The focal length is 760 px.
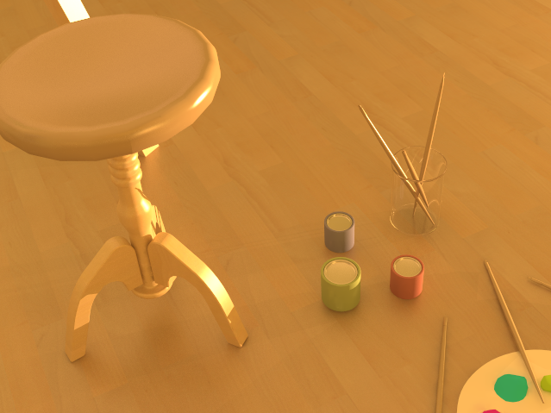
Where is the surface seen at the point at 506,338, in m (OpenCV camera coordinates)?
(0.40, 0.23, 1.39)

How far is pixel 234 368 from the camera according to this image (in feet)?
4.48

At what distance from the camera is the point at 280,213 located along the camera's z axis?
5.43 ft

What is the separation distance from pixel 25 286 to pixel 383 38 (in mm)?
1207

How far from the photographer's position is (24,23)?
2367 millimetres

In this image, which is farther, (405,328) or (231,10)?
(231,10)

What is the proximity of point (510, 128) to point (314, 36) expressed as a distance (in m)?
0.64

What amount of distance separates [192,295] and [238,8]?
1.16 metres

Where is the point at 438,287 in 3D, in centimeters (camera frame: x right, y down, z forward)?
(31, 15, 148)

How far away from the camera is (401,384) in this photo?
4.36 ft

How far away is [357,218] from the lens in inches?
64.2

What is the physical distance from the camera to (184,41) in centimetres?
115

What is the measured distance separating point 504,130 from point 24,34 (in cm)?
145

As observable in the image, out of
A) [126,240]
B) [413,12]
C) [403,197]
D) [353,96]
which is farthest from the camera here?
[413,12]

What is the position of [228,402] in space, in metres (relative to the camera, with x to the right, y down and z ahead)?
(-0.08, 0.33, 1.32)

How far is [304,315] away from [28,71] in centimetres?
67

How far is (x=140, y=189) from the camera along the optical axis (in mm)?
1257

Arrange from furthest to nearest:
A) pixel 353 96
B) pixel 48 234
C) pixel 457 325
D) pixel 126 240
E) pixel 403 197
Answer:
pixel 353 96 > pixel 48 234 > pixel 403 197 > pixel 457 325 > pixel 126 240

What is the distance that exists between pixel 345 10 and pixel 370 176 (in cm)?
77

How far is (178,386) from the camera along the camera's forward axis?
1344mm

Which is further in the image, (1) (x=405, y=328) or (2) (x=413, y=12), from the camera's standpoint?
(2) (x=413, y=12)

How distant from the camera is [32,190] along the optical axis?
1755 mm

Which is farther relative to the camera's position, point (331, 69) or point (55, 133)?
point (331, 69)
